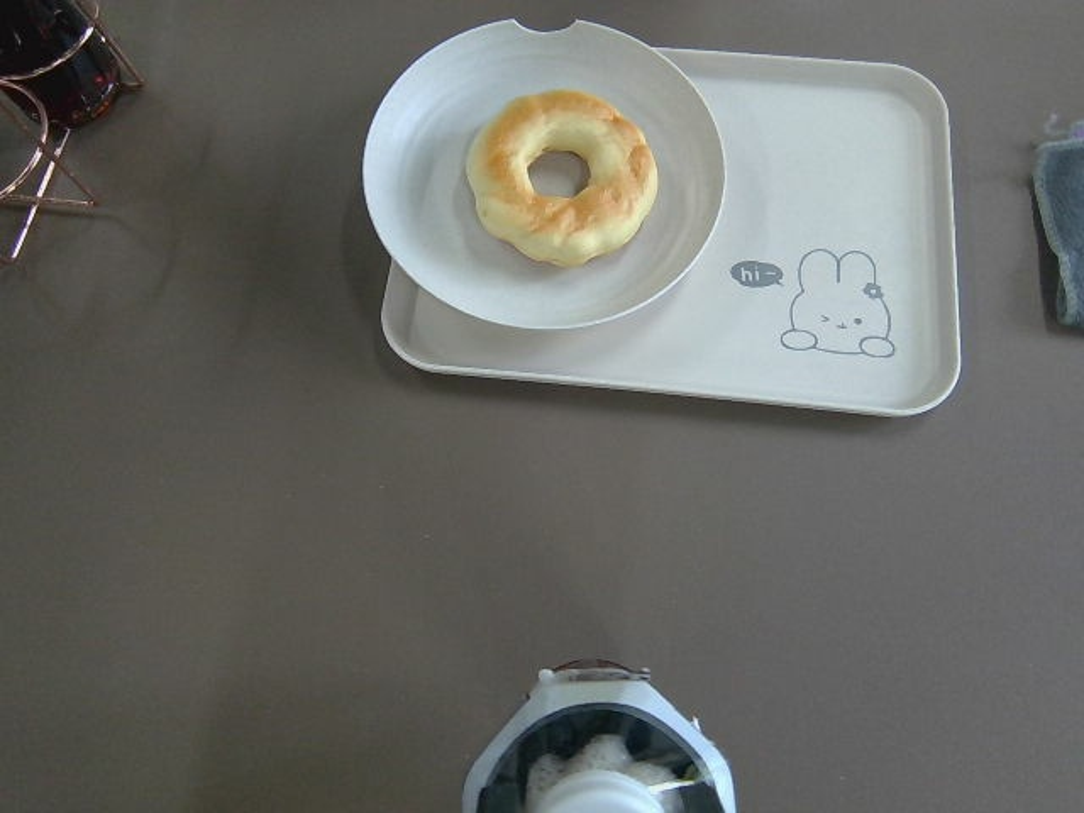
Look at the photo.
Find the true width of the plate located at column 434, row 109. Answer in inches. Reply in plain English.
The true width of the plate located at column 434, row 109 is 7.8 in.
